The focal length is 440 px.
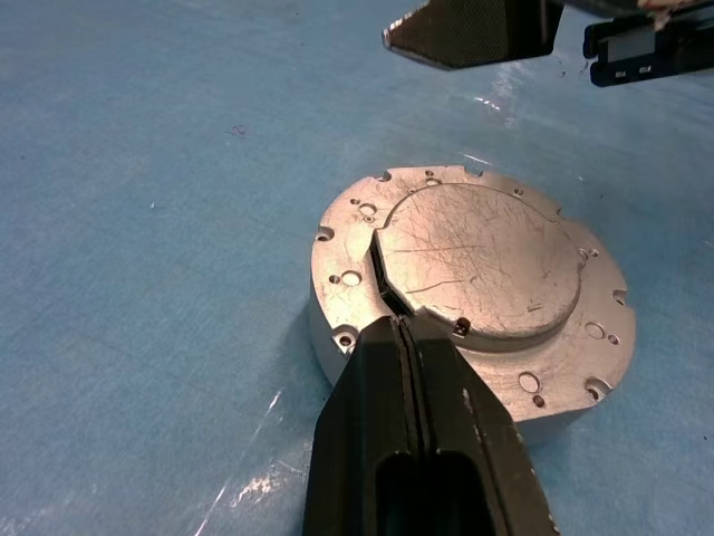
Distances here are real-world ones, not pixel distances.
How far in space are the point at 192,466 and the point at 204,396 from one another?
0.063 feet

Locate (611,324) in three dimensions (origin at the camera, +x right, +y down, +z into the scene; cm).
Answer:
(6.9, 1.5, 11.8)

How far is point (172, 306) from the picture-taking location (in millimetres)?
142

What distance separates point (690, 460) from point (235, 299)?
15.9cm

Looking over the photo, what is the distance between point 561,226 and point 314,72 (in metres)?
0.176

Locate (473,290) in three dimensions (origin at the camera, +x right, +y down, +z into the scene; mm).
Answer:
(30, 5, 113)

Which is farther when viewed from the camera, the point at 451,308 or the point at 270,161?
the point at 270,161

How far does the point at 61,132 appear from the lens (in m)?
0.183

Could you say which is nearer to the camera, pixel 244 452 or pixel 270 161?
pixel 244 452

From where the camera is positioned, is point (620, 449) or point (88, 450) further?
point (620, 449)

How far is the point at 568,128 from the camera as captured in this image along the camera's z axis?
26.6 cm

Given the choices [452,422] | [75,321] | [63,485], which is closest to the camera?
[452,422]

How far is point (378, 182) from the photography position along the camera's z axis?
139 millimetres

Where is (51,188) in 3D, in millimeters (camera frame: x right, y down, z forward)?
(-115, -31, 164)

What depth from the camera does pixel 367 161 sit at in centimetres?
20.9

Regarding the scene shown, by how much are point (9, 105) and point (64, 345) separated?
12.8 cm

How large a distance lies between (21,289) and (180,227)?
5.3 cm

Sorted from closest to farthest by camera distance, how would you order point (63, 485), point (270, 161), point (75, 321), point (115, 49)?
point (63, 485)
point (75, 321)
point (270, 161)
point (115, 49)

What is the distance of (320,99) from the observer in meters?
0.234

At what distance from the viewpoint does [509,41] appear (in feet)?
0.452

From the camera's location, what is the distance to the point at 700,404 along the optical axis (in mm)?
156

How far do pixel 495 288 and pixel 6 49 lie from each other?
25.6 cm

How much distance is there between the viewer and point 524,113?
0.880 feet
